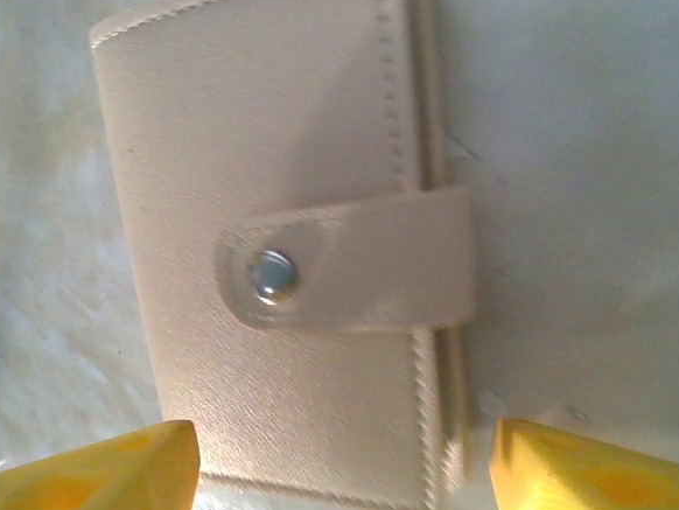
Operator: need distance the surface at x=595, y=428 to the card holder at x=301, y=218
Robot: 69 mm.
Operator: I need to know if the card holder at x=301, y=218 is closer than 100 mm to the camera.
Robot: Yep.
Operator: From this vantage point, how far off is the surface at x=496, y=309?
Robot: 91 mm.
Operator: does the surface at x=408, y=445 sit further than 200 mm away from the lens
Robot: Nope.
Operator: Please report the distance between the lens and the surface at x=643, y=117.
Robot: 74 mm.
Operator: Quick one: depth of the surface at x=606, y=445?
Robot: 76 mm.
